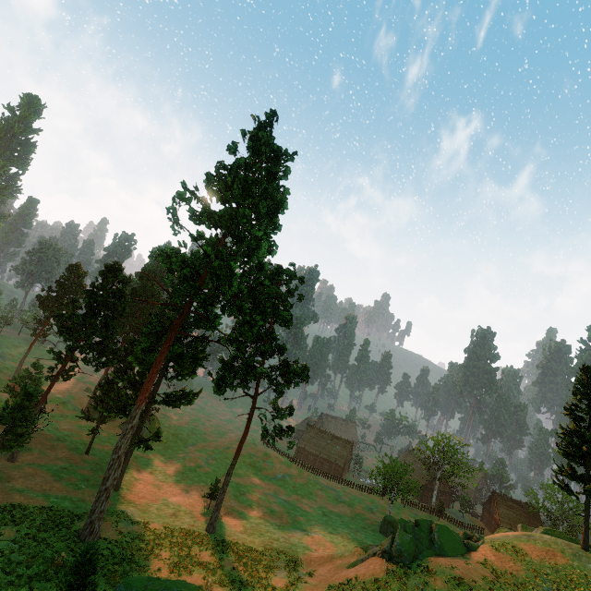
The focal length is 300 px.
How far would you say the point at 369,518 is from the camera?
48625 mm

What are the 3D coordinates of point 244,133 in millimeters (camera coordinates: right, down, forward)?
(-5455, -17250, 31453)

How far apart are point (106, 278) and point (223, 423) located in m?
56.3

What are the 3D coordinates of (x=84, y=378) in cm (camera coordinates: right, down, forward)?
(-5097, 1996, 7138)

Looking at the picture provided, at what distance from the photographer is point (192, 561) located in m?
24.8

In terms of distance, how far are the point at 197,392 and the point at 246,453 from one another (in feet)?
93.4

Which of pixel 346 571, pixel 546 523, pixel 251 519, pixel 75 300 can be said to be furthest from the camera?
pixel 546 523

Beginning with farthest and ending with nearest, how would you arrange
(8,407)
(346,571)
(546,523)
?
(546,523)
(8,407)
(346,571)

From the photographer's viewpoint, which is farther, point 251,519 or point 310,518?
point 310,518

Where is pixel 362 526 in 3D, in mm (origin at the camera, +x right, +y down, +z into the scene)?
(9997, 34542, 44125)

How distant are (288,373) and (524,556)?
25.5 metres

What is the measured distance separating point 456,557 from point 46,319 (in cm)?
6795

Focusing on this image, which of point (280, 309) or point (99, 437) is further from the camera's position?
point (99, 437)

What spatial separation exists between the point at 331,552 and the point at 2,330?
8976 cm

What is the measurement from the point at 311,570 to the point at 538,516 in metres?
62.5

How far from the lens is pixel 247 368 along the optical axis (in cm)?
3125

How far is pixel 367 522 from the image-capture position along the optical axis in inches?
1842

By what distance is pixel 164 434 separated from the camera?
192 ft

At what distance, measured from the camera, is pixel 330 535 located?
37094 millimetres

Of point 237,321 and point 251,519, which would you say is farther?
point 251,519

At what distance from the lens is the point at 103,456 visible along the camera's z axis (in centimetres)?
4209

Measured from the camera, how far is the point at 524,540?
27.1m

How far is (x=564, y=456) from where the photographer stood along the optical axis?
28.1 m
